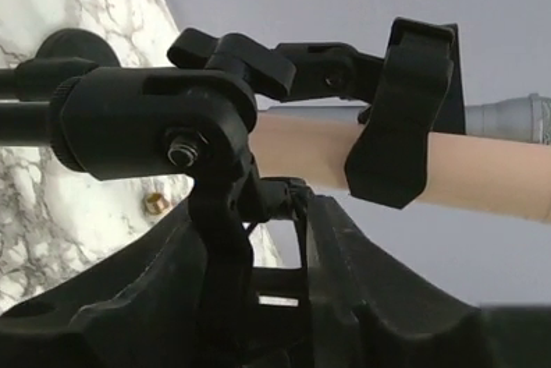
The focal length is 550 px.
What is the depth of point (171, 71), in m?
0.109
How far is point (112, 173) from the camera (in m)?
0.112
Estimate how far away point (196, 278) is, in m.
0.087
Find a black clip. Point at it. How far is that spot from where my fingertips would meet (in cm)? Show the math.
Where the fingertips would meet: at (261, 208), depth ≈ 14.9 cm
Black clip: at (406, 119), depth ≈ 22.4 cm
Forward = object depth - fingertip depth = 22.4 - 14.9 = 7.5 cm
Right of the fingertips ≈ 5.6 cm
Down from the fingertips ≈ -2.7 cm
Distance = √(forward² + right² + down²) = √(7.5² + 5.6² + (-2.7)²) = 9.7 cm
